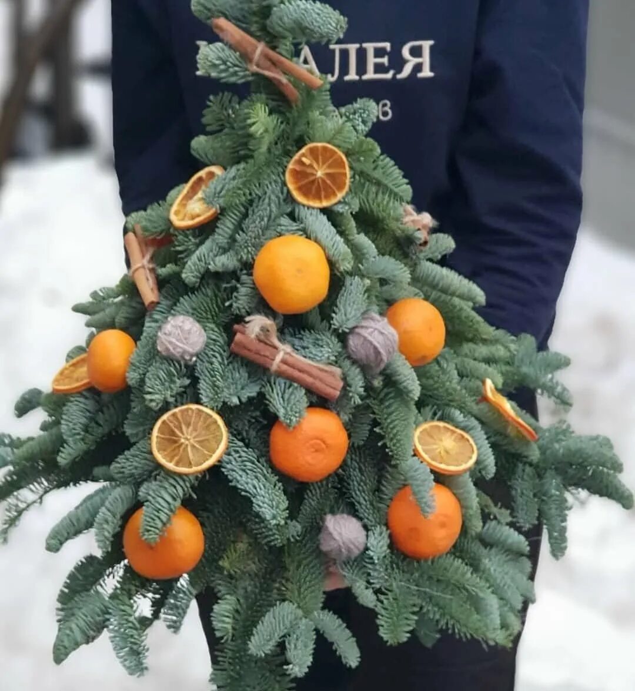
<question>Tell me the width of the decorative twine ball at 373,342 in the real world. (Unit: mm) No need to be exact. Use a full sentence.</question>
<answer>For the decorative twine ball at 373,342, the width is 37 millimeters.</answer>
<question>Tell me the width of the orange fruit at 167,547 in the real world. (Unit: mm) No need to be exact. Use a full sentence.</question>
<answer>For the orange fruit at 167,547, the width is 58 millimeters.</answer>
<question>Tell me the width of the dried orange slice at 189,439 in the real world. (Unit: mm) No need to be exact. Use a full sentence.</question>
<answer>For the dried orange slice at 189,439, the width is 56 millimeters.</answer>
